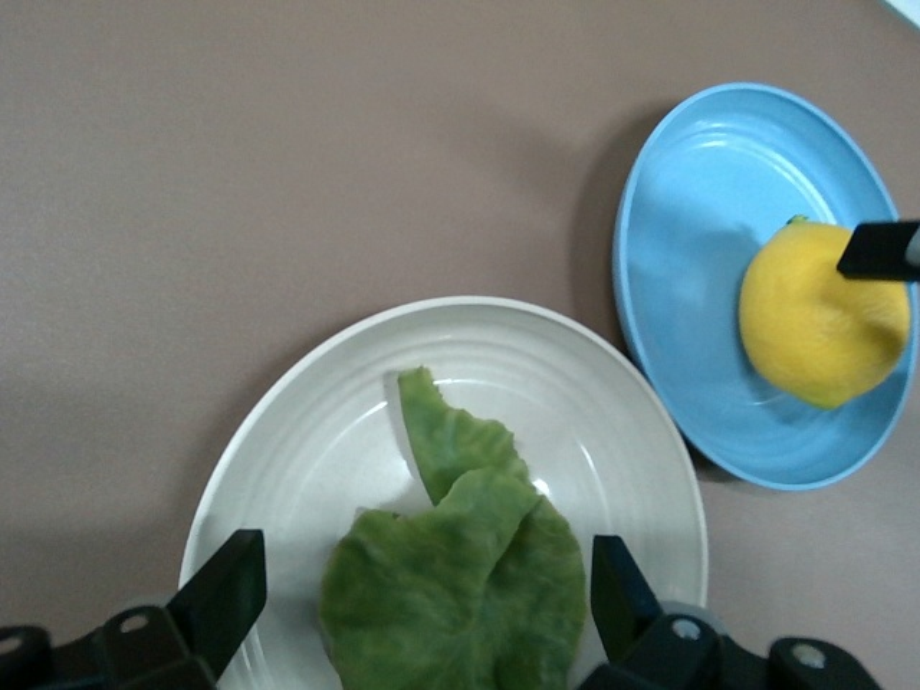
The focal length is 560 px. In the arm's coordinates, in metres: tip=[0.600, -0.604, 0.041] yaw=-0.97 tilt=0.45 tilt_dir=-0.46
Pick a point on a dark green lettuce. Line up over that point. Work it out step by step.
Dark green lettuce: pixel (457, 595)
Spot straight below the gripper: (402, 543)
Error right in the image ≈ 0.019 m
Error up in the image ≈ -0.019 m
Image right, in the arm's axes = (cos(yaw), sin(yaw)) = (cos(-0.97), sin(-0.97)) = (0.565, -0.825)
Image up, in the arm's axes = (-sin(yaw), cos(yaw)) = (0.825, 0.565)
Move = error right · image right + error up · image up = 0.019 · (0.565, -0.825) + (-0.019) · (0.825, 0.565) = (-0.005, -0.026) m
Target = tip + move = (0.600, -0.604) + (-0.005, -0.026) = (0.595, -0.630) m
Length of the move = √((-0.005)² + (-0.026)²) = 0.026 m
Lined up already (within 0.02 m)? 0.026 ≥ 0.02, so no
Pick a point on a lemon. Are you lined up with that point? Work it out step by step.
Lemon: pixel (825, 334)
Spot straight below the gripper: (402, 543)
Error right in the image ≈ 0.173 m
Error up in the image ≈ 0.073 m
Image right, in the arm's axes = (cos(yaw), sin(yaw)) = (cos(-0.97), sin(-0.97)) = (0.565, -0.825)
Image up, in the arm's axes = (-sin(yaw), cos(yaw)) = (0.825, 0.565)
Move = error right · image right + error up · image up = 0.173 · (0.565, -0.825) + 0.073 · (0.825, 0.565) = (0.158, -0.101) m
Target = tip + move = (0.600, -0.604) + (0.158, -0.101) = (0.758, -0.705) m
Length of the move = √(0.158² + (-0.101)²) = 0.188 m
Lined up (within 0.02 m)? 0.188 ≥ 0.02, so no
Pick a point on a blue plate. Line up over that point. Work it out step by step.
Blue plate: pixel (745, 157)
Spot straight below the gripper: (402, 543)
Error right in the image ≈ 0.192 m
Error up in the image ≈ 0.175 m
Image right, in the arm's axes = (cos(yaw), sin(yaw)) = (cos(-0.97), sin(-0.97)) = (0.565, -0.825)
Image up, in the arm's axes = (-sin(yaw), cos(yaw)) = (0.825, 0.565)
Move = error right · image right + error up · image up = 0.192 · (0.565, -0.825) + 0.175 · (0.825, 0.565) = (0.253, -0.060) m
Target = tip + move = (0.600, -0.604) + (0.253, -0.060) = (0.853, -0.664) m
Length of the move = √(0.253² + (-0.060)²) = 0.260 m
Lined up already (within 0.02 m)? 0.260 ≥ 0.02, so no
